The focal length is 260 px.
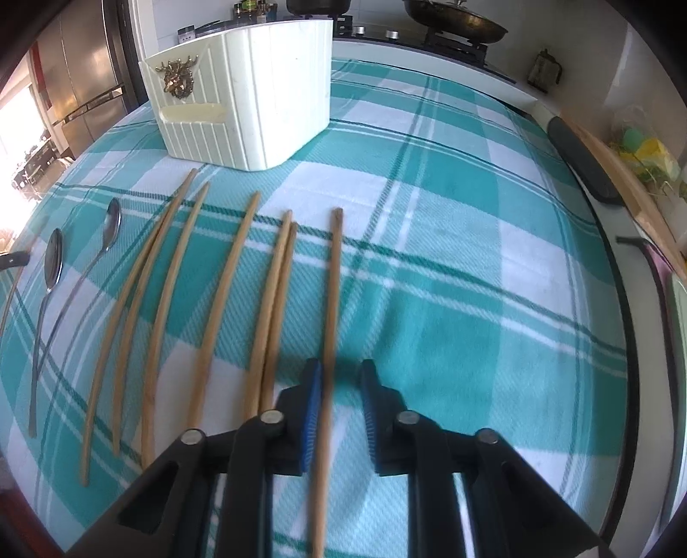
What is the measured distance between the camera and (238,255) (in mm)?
156

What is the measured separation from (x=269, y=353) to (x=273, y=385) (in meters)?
0.017

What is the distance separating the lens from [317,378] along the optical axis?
0.360 feet

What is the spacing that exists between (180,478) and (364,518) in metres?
0.092

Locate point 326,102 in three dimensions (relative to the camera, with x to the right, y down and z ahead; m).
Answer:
(-0.012, -0.193, 0.211)

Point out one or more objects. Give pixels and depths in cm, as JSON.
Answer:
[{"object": "holder", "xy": [245, 95], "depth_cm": 13.4}]

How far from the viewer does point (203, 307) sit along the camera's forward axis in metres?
0.140

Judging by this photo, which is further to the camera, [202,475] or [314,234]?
[314,234]

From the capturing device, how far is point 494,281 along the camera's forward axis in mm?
157

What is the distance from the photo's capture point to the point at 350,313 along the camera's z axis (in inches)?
5.61

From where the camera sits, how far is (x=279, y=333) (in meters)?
0.135

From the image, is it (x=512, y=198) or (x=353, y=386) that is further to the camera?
(x=512, y=198)

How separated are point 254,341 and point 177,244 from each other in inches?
3.78

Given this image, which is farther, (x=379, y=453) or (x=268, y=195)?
(x=268, y=195)

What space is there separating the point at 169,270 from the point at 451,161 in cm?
26.3

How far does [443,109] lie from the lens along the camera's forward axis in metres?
0.299

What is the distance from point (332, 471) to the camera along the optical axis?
4.11 inches

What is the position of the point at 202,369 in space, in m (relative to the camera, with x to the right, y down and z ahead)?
(-0.072, 0.038, 0.122)
